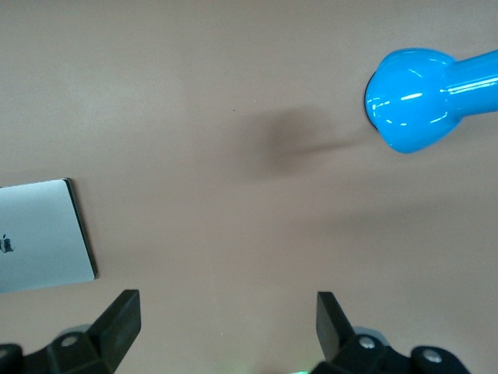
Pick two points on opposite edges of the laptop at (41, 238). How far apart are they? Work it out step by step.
Physical size ≈ 21.2 cm
Edge pixels: (34, 183), (48, 286)
Size in pixels = √((48 - 34)² + (286 - 183)²) = 104 px
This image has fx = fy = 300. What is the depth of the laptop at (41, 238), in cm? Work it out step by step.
Depth = focal length · physical size / size in pixels = 300 · 21.2 / 104 = 61.2 cm
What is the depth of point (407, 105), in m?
0.318
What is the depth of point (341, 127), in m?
0.567
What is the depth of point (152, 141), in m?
0.562
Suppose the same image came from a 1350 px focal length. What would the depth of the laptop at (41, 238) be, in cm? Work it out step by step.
Depth = focal length · physical size / size in pixels = 1350 · 21.2 / 104 = 275.2 cm
